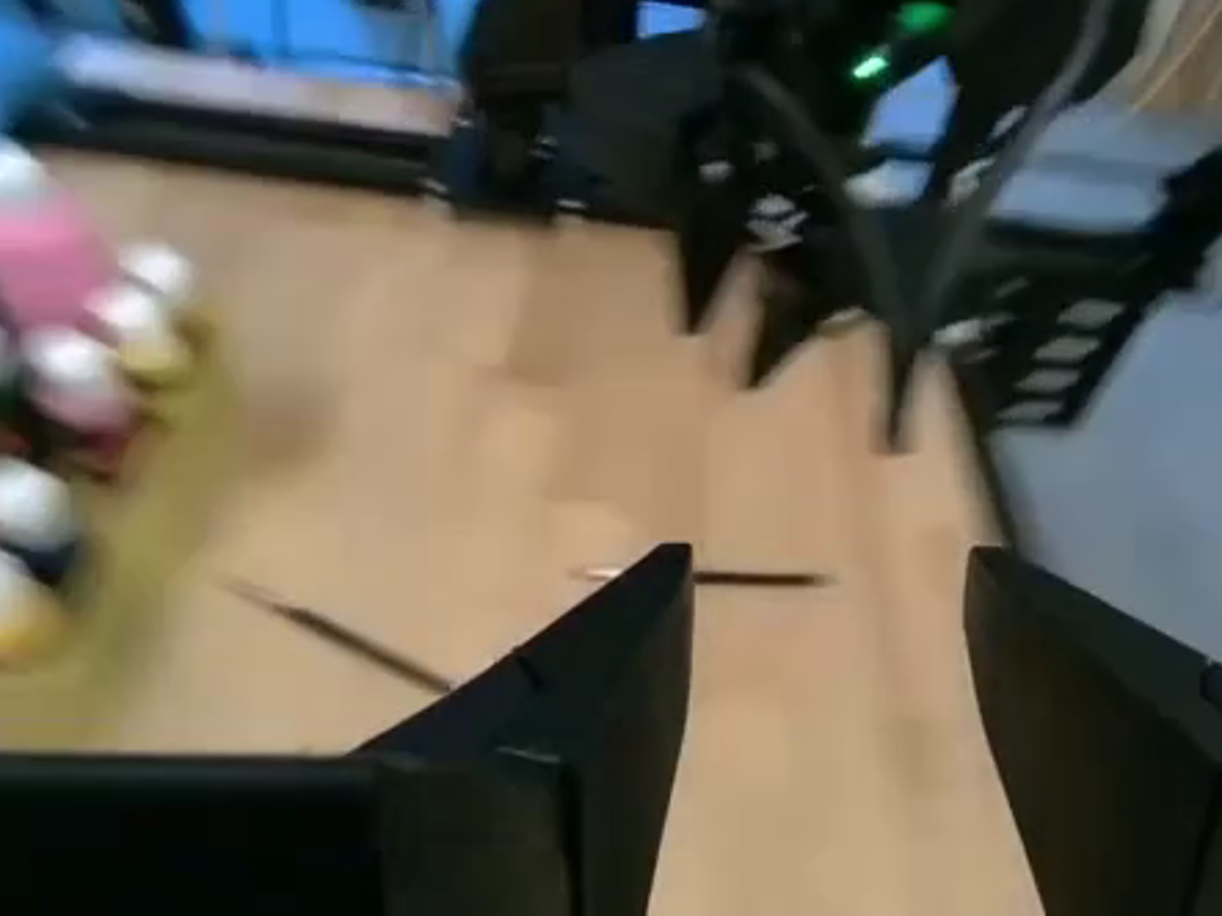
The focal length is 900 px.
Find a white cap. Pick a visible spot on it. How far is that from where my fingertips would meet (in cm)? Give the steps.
Where the fingertips would meet: at (827, 584), depth ≈ 11.0 cm
White cap: at (15, 498), depth ≈ 36.6 cm
Ahead = object depth - fingertip depth = 36.6 - 11.0 = 25.6 cm
Right of the fingertips ≈ -31.2 cm
Down from the fingertips ≈ 1.0 cm
Straight-line distance = √(ahead² + right² + down²) = √(25.6² + (-31.2)² + 1.0²) = 40.4 cm
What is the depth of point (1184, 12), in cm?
332.6
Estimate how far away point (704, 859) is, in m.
0.42
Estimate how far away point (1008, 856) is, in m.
0.45
